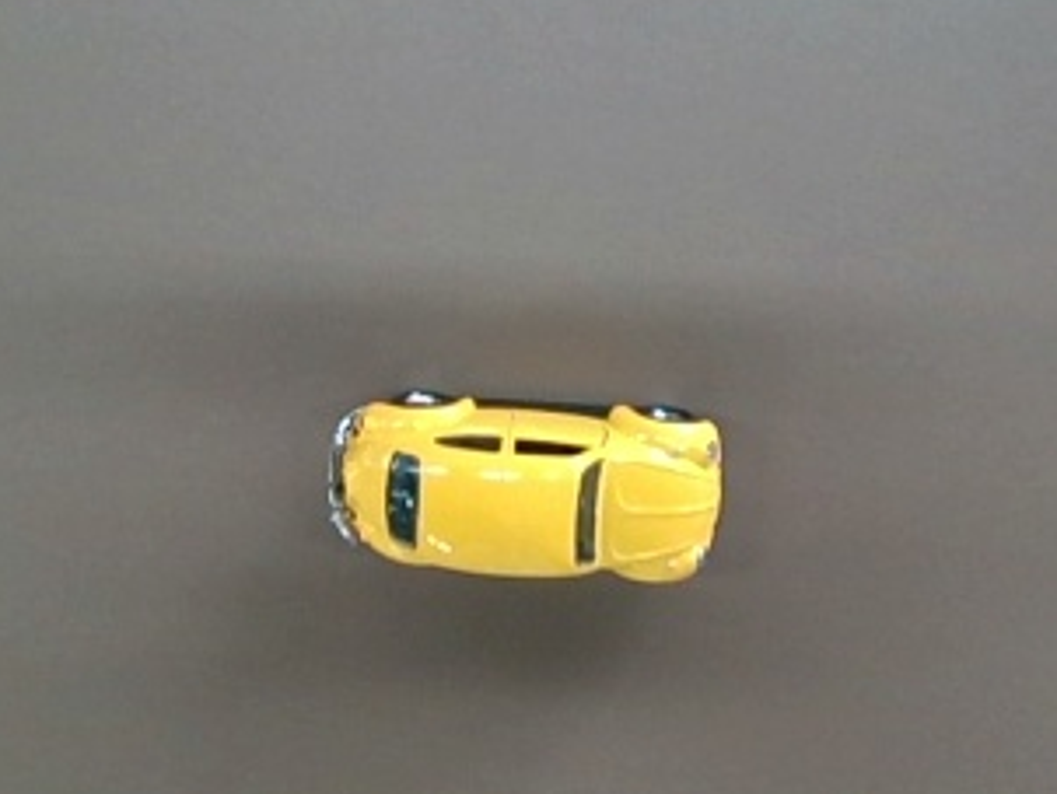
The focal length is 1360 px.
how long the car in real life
My estimate is 4.4 inches.
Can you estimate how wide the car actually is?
Roughly 1.8 inches.
